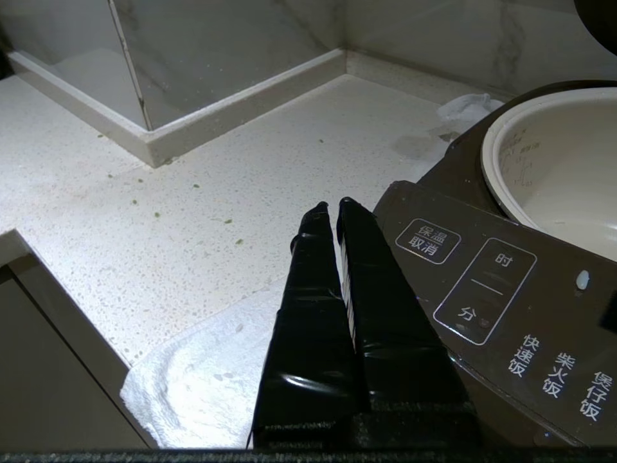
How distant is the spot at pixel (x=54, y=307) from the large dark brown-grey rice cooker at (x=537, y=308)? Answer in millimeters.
That's roughly 633 millimeters.
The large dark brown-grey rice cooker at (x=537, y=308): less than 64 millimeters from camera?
No.
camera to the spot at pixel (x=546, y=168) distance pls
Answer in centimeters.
Depth: 35.4 centimeters.
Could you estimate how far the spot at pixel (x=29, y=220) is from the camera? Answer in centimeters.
49.7 centimeters from the camera.
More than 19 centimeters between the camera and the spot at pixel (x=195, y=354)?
Yes.
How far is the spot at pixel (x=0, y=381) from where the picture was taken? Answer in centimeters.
Approximately 58.1 centimeters.
